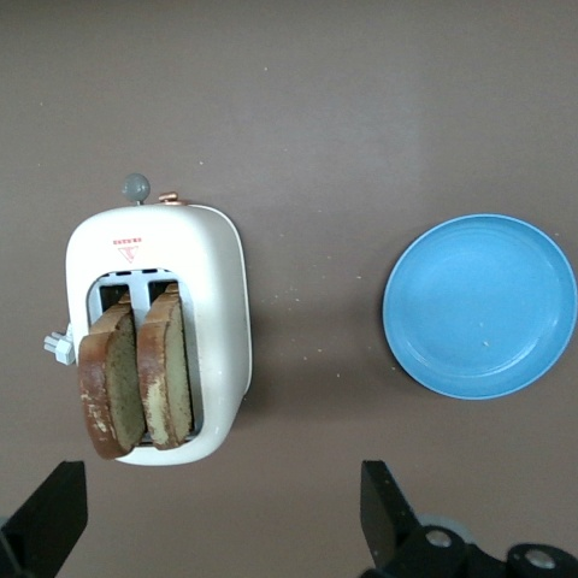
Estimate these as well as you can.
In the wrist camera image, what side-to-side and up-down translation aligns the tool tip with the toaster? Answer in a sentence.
The horizontal and vertical correction to target the toaster is 8.4 cm to the left and 7.9 cm up.

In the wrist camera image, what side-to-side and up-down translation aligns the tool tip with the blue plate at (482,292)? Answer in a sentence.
The horizontal and vertical correction to target the blue plate is 25.6 cm to the right and 3.5 cm up.

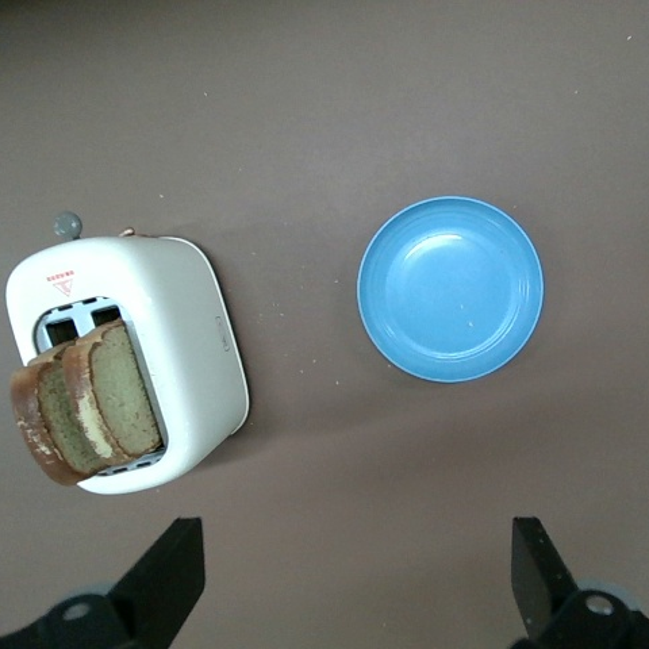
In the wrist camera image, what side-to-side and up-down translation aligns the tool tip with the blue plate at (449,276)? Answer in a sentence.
The horizontal and vertical correction to target the blue plate is 7.2 cm to the right and 8.5 cm up.

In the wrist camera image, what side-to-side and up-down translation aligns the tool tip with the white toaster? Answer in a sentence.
The horizontal and vertical correction to target the white toaster is 19.4 cm to the left and 7.7 cm up.

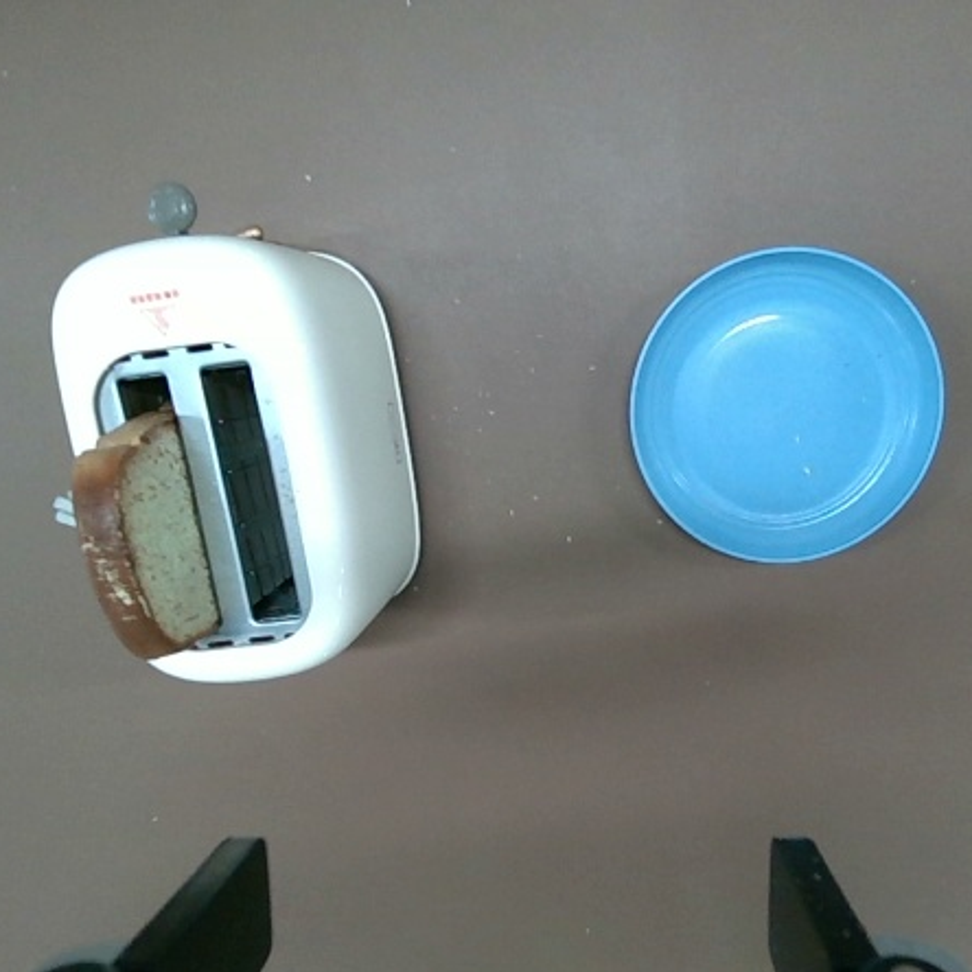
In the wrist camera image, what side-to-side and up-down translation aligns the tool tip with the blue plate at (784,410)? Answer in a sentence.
The horizontal and vertical correction to target the blue plate is 14.6 cm to the right and 10.9 cm up.

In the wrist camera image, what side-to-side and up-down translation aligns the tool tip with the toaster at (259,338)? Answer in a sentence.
The horizontal and vertical correction to target the toaster is 14.0 cm to the left and 13.4 cm up.

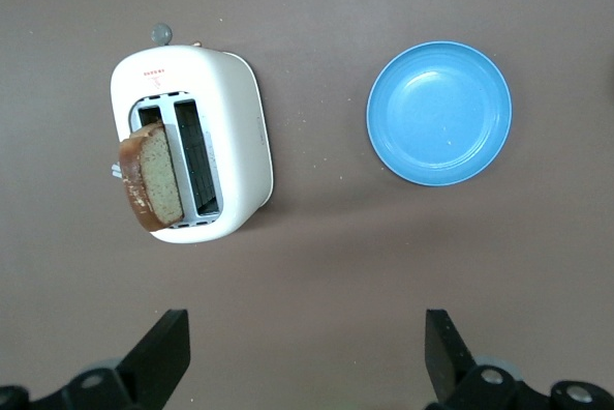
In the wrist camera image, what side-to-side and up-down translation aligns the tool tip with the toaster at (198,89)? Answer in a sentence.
The horizontal and vertical correction to target the toaster is 13.6 cm to the left and 12.0 cm up.

